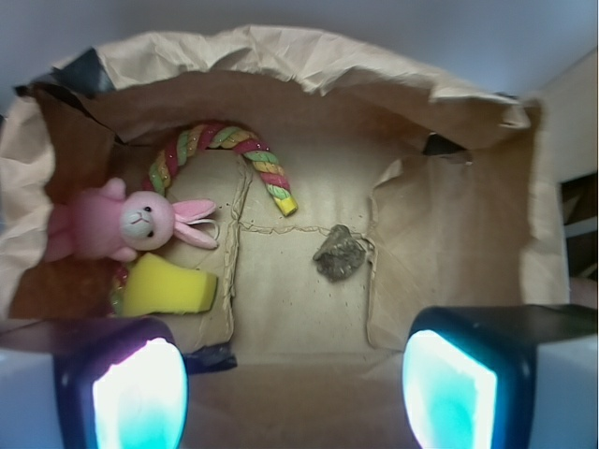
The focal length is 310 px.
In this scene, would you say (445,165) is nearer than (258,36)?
No

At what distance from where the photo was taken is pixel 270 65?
12.9 centimetres

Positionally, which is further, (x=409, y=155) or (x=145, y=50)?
(x=409, y=155)

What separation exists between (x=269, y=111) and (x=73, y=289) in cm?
17.6

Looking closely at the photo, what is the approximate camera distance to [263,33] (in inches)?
5.33

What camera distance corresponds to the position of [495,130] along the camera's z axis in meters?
0.144

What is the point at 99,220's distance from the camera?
7.03 inches

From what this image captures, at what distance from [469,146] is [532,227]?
0.068m

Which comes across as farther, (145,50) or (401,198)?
(401,198)

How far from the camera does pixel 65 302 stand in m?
0.180

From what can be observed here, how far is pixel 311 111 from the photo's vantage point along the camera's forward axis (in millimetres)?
223

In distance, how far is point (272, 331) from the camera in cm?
22.3

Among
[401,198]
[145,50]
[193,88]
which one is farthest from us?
[401,198]

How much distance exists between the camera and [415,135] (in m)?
0.238

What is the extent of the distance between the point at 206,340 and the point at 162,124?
0.156 meters

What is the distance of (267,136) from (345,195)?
0.253 feet

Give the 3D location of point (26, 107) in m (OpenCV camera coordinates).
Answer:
(-0.109, -0.051, 0.120)

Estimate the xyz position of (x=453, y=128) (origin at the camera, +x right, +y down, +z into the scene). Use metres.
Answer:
(0.093, -0.055, 0.165)

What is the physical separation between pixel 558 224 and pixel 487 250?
81mm

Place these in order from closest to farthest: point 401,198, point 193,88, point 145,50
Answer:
point 145,50, point 193,88, point 401,198

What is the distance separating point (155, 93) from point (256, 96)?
64 mm

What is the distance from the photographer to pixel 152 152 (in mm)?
231

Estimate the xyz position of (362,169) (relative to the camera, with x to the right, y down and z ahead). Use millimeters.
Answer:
(62, -47, 246)
